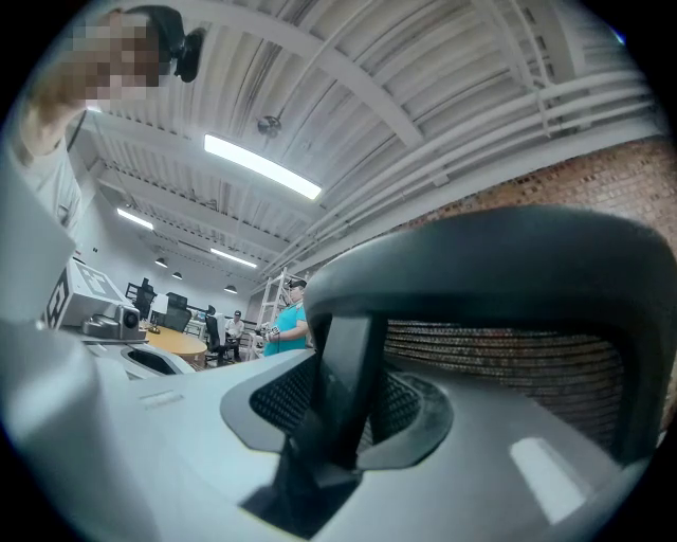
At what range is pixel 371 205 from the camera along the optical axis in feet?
5.83

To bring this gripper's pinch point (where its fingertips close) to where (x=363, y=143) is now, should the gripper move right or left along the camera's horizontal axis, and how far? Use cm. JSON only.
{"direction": "right", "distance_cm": 24.6}

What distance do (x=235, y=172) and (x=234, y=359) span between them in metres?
3.88

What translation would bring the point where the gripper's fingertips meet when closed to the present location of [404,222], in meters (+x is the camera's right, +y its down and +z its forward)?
(0.702, -0.589, 1.522)

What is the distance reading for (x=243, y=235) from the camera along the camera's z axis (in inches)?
119.25

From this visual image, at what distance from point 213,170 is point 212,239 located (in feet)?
10.19

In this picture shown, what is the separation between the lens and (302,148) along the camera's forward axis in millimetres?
1512

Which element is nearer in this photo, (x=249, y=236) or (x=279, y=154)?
(x=279, y=154)

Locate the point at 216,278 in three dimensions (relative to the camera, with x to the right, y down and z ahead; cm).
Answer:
(-380.2, 20.6, 419.5)

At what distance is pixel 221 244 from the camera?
408.1 centimetres

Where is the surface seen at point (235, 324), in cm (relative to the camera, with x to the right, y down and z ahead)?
(-259.4, 129.0, 344.4)

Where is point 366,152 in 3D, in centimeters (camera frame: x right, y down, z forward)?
(28.4, -129.8, 149.8)

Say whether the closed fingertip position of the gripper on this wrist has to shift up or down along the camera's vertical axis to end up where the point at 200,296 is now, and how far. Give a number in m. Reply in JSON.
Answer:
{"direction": "down", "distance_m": 0.690}

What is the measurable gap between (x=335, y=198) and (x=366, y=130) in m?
1.05

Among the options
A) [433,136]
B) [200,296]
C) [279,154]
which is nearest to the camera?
[433,136]

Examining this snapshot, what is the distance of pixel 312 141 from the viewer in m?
1.43

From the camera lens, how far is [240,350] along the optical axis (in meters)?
3.37

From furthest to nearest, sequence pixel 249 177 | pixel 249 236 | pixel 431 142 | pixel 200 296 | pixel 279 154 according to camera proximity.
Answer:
pixel 200 296 > pixel 249 236 > pixel 249 177 > pixel 279 154 > pixel 431 142

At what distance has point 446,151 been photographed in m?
1.18

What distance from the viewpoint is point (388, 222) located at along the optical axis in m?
1.81

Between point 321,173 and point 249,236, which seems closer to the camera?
point 321,173

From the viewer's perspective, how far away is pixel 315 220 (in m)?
2.33

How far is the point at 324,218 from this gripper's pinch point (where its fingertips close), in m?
2.10

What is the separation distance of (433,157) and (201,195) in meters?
3.63

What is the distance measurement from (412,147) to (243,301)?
5.51 meters

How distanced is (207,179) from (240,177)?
0.85 meters
